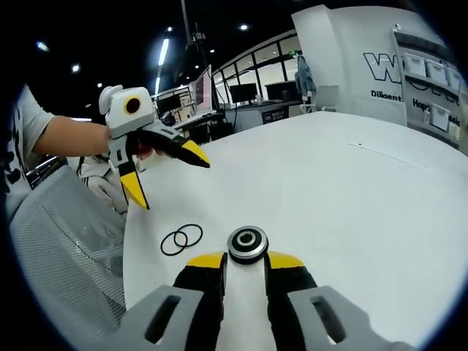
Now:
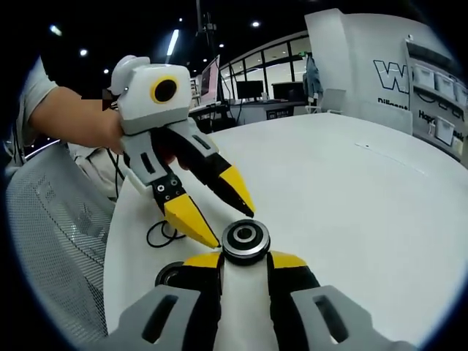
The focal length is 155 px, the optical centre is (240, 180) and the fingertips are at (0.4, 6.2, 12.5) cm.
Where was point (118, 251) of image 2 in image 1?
[134, 261]
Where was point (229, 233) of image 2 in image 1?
[233, 238]
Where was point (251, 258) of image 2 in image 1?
[251, 259]
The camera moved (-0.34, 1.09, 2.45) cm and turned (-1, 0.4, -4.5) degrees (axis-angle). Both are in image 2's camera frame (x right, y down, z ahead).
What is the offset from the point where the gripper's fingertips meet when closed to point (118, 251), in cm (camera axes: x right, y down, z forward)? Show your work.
Same point in image 1: (134, 261)
Lens distortion: too large to triangulate
Depth ~ 13.5 cm
Right of the camera ~ -15.5 cm
Down from the camera ~ 9.1 cm
Offset = (right, down, depth) - fingertips = (-15.5, 9.1, 13.5) - (0.4, 6.2, 12.5) = (-15.9, 2.9, 1.0) cm
Would closing now pinch that exact spot? no
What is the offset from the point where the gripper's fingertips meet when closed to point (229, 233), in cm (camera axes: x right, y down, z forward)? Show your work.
Same point in image 1: (233, 238)
Lens distortion: small
Corrected for the turn = (233, 238) rotated by (1, -0.4, 4.5) degrees = (228, 234)
Shift in x = 228 - 229 = -1 px, too small to triangulate
Depth ~ 13.3 cm
Right of the camera ~ -1.0 cm
Down from the camera ~ 4.8 cm
Offset = (right, down, depth) - fingertips = (-1.0, 4.8, 13.3) - (0.4, 6.2, 12.5) = (-1.4, -1.4, 0.8) cm
Would closing now pinch that exact spot? maybe
